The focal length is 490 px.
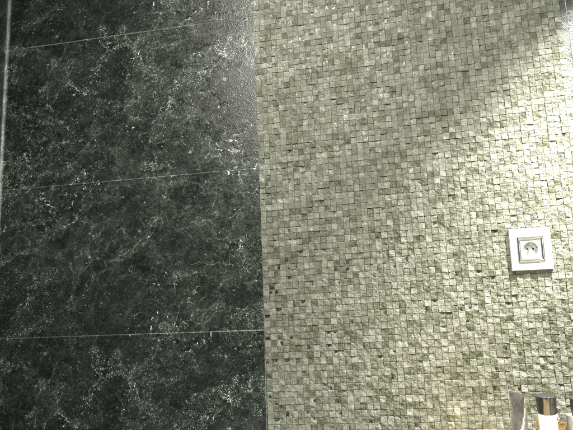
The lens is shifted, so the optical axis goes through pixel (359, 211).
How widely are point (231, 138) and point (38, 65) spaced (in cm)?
87

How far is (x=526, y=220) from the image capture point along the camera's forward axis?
1.52 meters

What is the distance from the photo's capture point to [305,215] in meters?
1.65

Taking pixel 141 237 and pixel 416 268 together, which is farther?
pixel 141 237

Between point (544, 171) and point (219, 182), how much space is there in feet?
3.56

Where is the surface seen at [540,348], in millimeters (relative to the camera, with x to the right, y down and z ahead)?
(541, 411, 1467)

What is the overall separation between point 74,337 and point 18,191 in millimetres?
601

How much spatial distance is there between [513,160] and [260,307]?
0.96 m

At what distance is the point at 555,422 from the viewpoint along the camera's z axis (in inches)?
49.1

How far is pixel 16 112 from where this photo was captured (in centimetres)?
189

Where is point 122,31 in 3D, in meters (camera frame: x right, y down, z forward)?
(-0.90, -0.68, 1.86)

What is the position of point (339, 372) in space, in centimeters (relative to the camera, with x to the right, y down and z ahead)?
(-6, 51, 156)

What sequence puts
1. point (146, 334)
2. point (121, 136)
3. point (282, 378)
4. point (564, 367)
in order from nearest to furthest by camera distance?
point (564, 367)
point (282, 378)
point (146, 334)
point (121, 136)

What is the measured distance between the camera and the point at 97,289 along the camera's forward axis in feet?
5.71

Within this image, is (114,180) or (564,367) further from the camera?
(114,180)

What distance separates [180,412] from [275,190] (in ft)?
2.64

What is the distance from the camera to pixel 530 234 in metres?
1.50

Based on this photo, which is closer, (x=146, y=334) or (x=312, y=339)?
(x=312, y=339)

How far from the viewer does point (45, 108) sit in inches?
73.7

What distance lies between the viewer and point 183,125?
1764mm

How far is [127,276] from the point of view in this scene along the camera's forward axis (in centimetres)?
173

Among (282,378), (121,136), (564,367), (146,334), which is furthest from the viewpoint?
(121,136)

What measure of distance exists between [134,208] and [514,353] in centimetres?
138
